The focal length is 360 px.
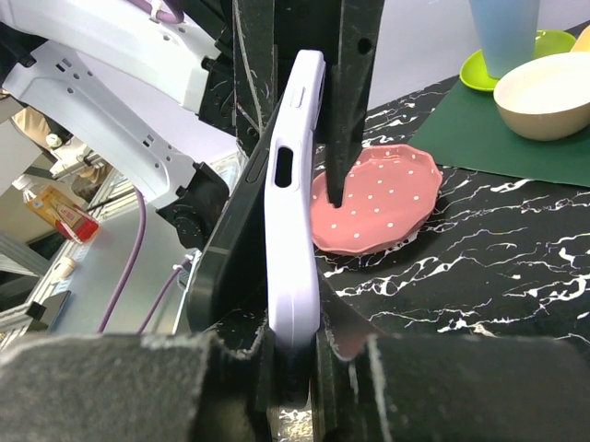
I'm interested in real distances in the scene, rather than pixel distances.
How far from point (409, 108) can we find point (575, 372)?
2.083 feet

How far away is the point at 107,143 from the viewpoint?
390 millimetres

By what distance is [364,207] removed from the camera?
0.484m

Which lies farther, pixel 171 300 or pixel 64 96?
pixel 171 300

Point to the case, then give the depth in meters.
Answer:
(293, 203), 0.097 meters

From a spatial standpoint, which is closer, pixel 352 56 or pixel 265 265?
pixel 265 265

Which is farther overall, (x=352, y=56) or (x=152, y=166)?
(x=152, y=166)

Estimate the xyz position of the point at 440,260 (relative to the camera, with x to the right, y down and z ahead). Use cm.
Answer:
(15.4, 3.8, 39.2)

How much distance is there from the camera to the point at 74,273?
0.759m

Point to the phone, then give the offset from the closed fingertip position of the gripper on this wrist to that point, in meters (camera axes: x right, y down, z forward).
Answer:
[230, 249], offset (-0.016, -0.013, -0.056)

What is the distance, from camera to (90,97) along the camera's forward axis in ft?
1.214

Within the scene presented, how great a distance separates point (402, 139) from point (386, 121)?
0.230 feet

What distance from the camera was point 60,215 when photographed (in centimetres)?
78.2

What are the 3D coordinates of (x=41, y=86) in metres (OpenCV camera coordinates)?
(-0.248, -0.134, 0.345)

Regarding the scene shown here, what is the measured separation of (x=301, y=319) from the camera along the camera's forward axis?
8.1 cm

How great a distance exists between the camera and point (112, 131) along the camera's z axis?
0.384 m

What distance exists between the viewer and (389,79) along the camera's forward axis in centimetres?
65.5

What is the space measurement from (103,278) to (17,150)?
208.8 centimetres

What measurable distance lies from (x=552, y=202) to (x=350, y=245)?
0.728ft
